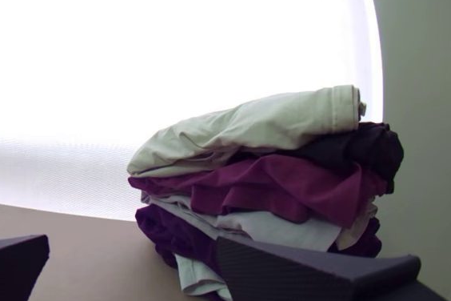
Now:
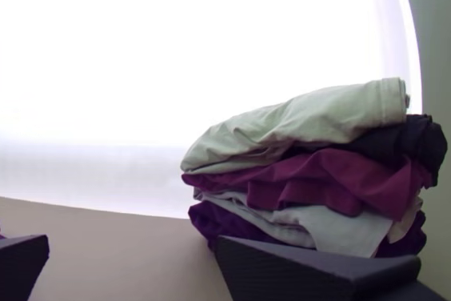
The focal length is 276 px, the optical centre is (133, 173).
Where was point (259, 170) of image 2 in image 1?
[204, 175]
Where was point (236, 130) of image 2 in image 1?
[181, 135]
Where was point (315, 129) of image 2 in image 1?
[261, 135]
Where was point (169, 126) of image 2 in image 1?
[122, 129]
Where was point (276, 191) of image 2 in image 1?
[220, 196]
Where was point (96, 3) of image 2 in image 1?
[57, 3]
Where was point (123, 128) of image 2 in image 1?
[76, 130]
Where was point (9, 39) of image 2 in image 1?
out of view
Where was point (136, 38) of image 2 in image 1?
[93, 39]
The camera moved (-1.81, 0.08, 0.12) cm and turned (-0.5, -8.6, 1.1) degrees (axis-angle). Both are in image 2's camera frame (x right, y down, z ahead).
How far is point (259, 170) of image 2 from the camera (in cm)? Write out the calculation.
In image 1: (204, 175)
Lens distortion: too large to triangulate
Depth by eye ≈ 28.7 cm
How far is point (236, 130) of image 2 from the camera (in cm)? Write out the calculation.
In image 1: (181, 135)
Lens distortion: too large to triangulate
Depth by eye ≈ 31.0 cm
